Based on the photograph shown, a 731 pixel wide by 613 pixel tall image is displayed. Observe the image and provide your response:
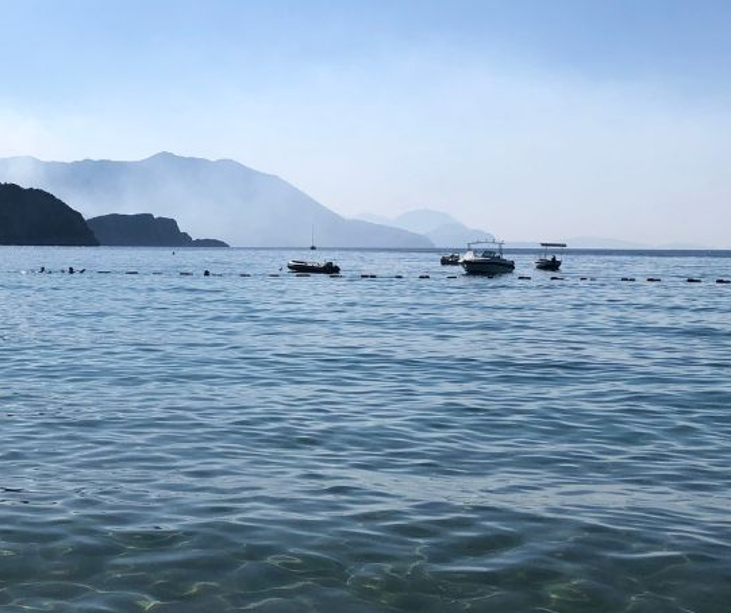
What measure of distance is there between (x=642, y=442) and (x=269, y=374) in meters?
12.7

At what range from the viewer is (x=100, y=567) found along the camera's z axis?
402 inches

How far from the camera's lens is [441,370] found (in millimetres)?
29258

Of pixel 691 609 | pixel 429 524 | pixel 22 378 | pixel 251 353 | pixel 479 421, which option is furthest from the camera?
pixel 251 353

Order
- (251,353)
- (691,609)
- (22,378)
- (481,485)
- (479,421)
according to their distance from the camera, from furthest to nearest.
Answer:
(251,353) > (22,378) > (479,421) > (481,485) > (691,609)

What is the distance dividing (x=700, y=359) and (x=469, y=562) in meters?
25.4

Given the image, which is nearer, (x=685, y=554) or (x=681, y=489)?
(x=685, y=554)

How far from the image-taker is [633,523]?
12796 millimetres

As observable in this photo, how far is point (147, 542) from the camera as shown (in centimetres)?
1116

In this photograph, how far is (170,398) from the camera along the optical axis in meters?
22.3

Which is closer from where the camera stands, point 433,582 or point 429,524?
point 433,582

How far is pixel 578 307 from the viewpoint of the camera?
66132 millimetres

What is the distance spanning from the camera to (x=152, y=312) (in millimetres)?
55057

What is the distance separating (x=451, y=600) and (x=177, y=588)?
3.18 meters

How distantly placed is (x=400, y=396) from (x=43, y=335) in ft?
71.6

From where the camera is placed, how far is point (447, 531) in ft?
39.7

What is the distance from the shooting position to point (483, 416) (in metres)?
21.0

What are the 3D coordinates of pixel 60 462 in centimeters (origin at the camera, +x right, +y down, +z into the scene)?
(-567, 291, 1520)

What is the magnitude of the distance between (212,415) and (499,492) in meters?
8.35

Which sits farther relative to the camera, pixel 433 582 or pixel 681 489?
pixel 681 489

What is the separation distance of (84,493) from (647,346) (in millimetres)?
30287

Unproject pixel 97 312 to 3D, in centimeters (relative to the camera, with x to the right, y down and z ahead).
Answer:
(-1749, 44, 5383)

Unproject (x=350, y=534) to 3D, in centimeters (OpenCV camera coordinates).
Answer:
(-23, 319, 1182)
